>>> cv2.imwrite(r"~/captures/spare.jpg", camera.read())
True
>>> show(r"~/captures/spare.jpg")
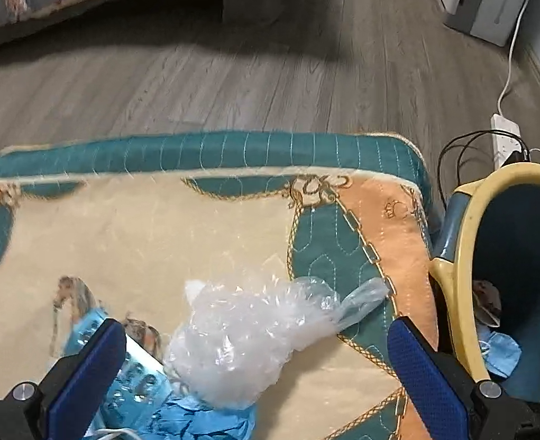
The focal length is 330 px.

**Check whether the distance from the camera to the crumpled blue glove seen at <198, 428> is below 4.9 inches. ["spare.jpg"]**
No

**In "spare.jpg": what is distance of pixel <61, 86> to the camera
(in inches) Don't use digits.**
Twenty-nine inches

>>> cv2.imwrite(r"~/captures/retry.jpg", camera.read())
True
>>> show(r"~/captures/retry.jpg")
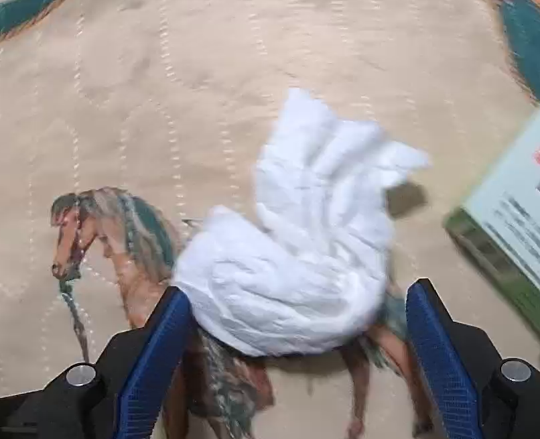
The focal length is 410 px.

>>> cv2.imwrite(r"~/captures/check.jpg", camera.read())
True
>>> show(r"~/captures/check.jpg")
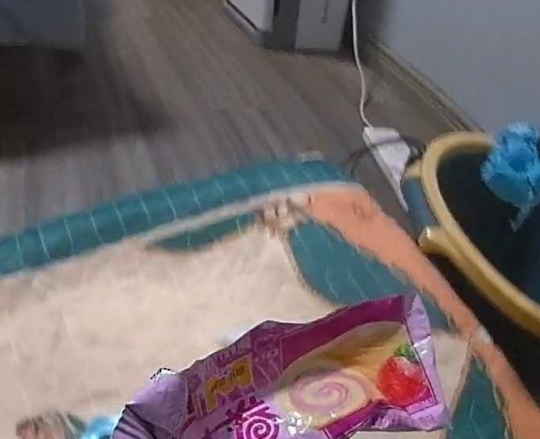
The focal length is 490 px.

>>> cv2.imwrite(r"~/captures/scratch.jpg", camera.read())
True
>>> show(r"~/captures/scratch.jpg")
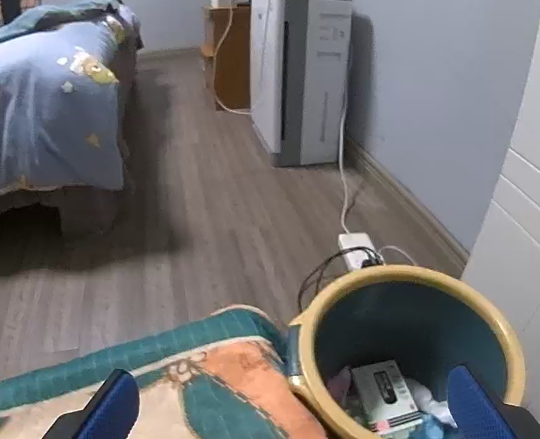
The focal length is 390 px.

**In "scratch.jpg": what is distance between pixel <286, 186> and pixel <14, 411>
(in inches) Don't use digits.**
Thirty-eight inches

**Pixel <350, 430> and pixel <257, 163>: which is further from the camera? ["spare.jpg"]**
Pixel <257, 163>

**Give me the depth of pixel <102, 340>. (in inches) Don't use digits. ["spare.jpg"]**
Three inches

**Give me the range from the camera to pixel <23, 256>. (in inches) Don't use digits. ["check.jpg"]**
Twelve inches

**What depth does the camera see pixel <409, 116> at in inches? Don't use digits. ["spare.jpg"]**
Twenty-four inches

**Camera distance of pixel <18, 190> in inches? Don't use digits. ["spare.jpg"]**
Eleven inches

